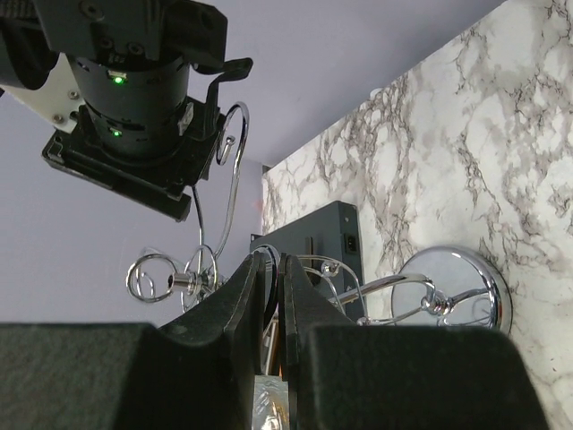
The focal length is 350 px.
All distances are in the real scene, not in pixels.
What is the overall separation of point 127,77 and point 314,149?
23.41 inches

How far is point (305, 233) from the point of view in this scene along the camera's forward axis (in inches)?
24.55

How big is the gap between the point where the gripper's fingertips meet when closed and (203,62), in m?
0.099

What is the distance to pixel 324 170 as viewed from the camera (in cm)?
68.8

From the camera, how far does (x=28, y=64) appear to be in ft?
0.524

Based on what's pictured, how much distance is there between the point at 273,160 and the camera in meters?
0.899

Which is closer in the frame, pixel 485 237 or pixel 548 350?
pixel 548 350

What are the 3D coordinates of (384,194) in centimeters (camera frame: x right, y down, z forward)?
(14.9, -3.9, 55.1)

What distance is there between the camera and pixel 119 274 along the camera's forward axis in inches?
25.36

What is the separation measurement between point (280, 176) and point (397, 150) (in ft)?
1.096

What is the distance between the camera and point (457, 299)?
0.406 meters

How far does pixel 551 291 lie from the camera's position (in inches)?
13.64

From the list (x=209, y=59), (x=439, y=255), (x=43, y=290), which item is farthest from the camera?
(x=43, y=290)

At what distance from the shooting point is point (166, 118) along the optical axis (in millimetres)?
197

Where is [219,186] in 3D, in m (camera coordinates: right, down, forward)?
(-0.163, -0.076, 0.822)

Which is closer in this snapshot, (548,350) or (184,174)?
(184,174)

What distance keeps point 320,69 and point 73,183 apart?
0.492m

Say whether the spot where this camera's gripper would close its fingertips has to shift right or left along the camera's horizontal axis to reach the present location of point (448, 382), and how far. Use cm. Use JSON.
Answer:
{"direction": "right", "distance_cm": 2.1}

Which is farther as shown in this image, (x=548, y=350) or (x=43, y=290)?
(x=43, y=290)

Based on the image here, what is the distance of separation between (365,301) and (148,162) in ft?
1.326

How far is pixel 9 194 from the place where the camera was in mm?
578

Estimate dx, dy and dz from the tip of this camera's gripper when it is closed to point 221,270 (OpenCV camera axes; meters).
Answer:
(-0.141, 0.091, 0.616)

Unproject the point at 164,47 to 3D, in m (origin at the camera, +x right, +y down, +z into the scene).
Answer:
(-0.055, -0.075, 0.152)

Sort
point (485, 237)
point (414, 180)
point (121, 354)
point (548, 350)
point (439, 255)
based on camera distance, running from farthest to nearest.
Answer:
point (414, 180)
point (439, 255)
point (485, 237)
point (548, 350)
point (121, 354)

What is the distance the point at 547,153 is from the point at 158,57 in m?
0.405

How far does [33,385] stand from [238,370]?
0.055 meters

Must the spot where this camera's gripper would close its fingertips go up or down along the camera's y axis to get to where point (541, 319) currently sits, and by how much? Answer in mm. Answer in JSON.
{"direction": "down", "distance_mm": 82}
